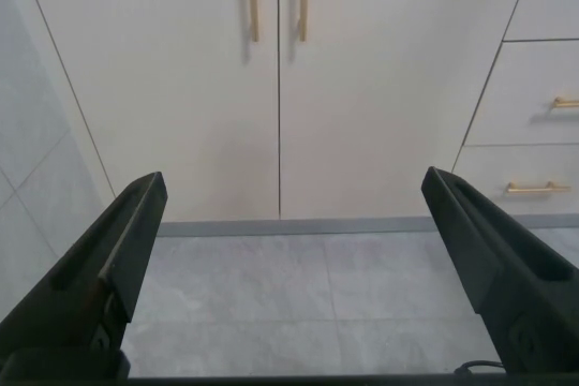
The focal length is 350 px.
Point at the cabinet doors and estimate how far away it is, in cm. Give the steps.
Location: (357, 108)
Edges: (280, 109), (472, 109)
Apparent size = 472 - 280 = 192 px
True size: about 39.8 cm
Depth = focal length * true size / apparent size = 350 * 39.8 / 192 = 72.6 cm
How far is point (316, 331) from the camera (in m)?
0.804
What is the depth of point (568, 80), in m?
0.684
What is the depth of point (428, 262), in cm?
95.6
